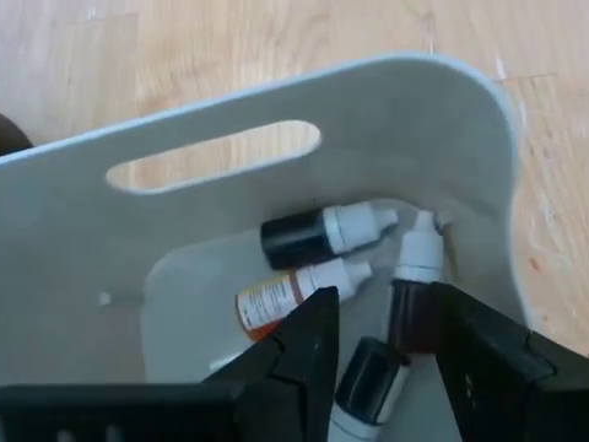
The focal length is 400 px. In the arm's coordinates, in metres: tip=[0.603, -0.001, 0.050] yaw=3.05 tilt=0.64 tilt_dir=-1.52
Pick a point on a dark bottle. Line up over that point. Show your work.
Dark bottle: at (366, 381)
Where the gripper would land: (382, 303)
Offset right in the image ≈ -0.006 m
Offset up in the image ≈ -0.025 m
Image right, in the arm's axes = (cos(yaw), sin(yaw)) = (cos(3.05), sin(3.05)) = (-0.996, 0.091)
Image up, in the arm's axes = (-sin(yaw), cos(yaw)) = (-0.091, -0.996)
Move = offset right × image right + offset up × image up = -0.006 × (-0.996, 0.091) + (-0.025) × (-0.091, -0.996) = (0.008, 0.024) m
Target = tip + move = (0.603, -0.001) + (0.008, 0.024) = (0.611, 0.023) m
Distance to move = √(0.008² + 0.024²) = 0.025 m
Already lined up (within 0.02 m)? 0.025 ≥ 0.02, so no
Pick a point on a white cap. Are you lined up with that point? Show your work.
White cap: at (420, 255)
Where the gripper would land: (382, 303)
Offset right in the image ≈ 0.013 m
Offset up in the image ≈ 0.014 m
Image right, in the arm's axes = (cos(yaw), sin(yaw)) = (cos(3.05), sin(3.05)) = (-0.996, 0.091)
Image up, in the arm's axes = (-sin(yaw), cos(yaw)) = (-0.091, -0.996)
Move = offset right × image right + offset up × image up = 0.013 × (-0.996, 0.091) + 0.014 × (-0.091, -0.996) = (-0.014, -0.013) m
Target = tip + move = (0.603, -0.001) + (-0.014, -0.013) = (0.589, -0.014) m
Distance to move = √((-0.014)² + (-0.013)²) = 0.019 m
Lined up (within 0.02 m)? 0.019 < 0.02, so yes
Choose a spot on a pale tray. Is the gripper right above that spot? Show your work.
Pale tray: at (464, 146)
Where the gripper would land: (382, 303)
Offset right in the image ≈ 0.023 m
Offset up in the image ≈ 0.035 m
Image right, in the arm's axes = (cos(yaw), sin(yaw)) = (cos(3.05), sin(3.05)) = (-0.996, 0.091)
Image up, in the arm's axes = (-sin(yaw), cos(yaw)) = (-0.091, -0.996)
Move = offset right × image right + offset up × image up = 0.023 × (-0.996, 0.091) + 0.035 × (-0.091, -0.996) = (-0.026, -0.033) m
Target = tip + move = (0.603, -0.001) + (-0.026, -0.033) = (0.577, -0.034) m
Distance to move = √((-0.026)² + (-0.033)²) = 0.042 m
Lined up (within 0.02 m)? 0.042 ≥ 0.02, so no
